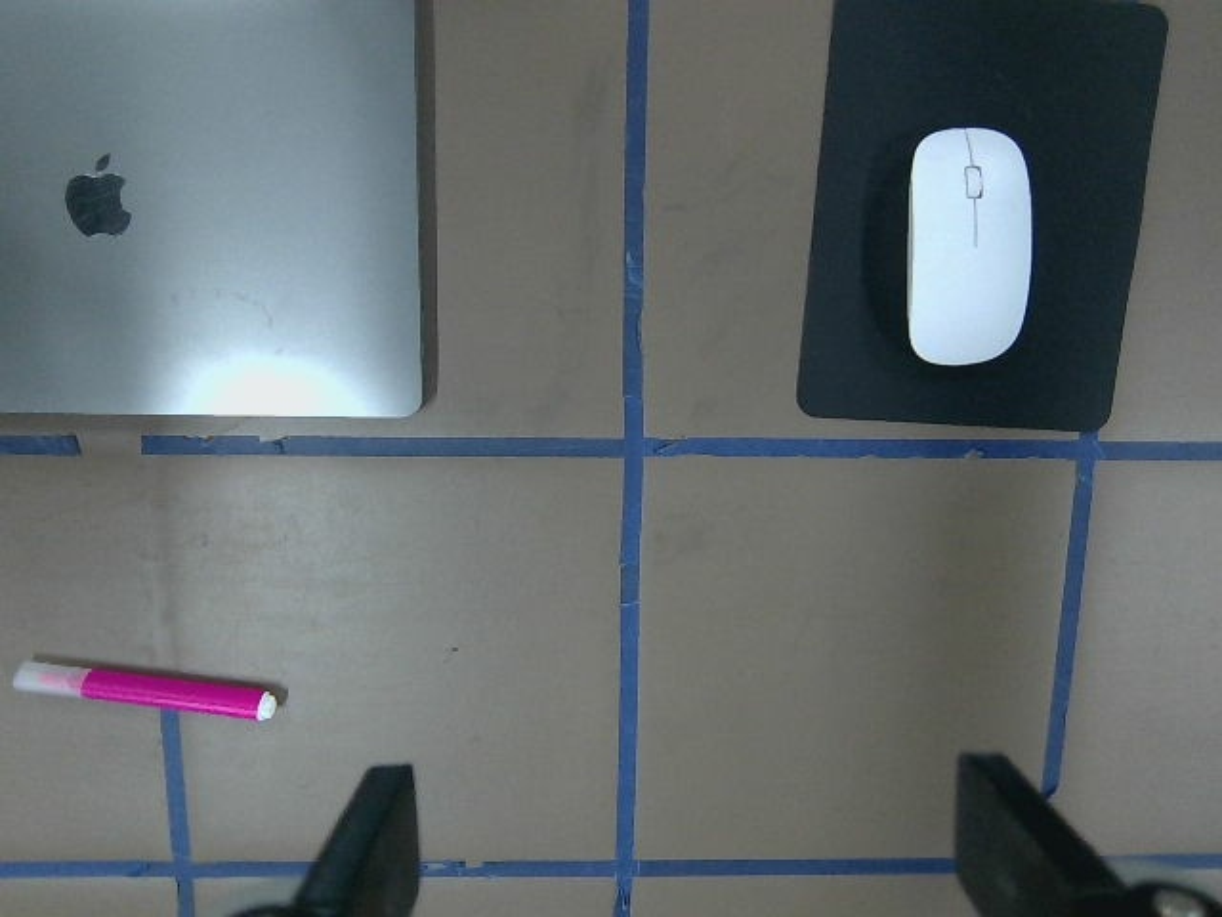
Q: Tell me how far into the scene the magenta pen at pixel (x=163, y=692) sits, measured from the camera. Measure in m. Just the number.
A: 0.462
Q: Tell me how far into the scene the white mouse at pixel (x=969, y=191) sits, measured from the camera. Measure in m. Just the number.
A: 0.414
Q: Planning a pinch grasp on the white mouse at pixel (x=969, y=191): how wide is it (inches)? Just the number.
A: 2.3
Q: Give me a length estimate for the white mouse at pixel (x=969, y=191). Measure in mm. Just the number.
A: 111
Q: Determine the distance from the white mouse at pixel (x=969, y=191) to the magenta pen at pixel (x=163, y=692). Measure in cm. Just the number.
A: 47.7
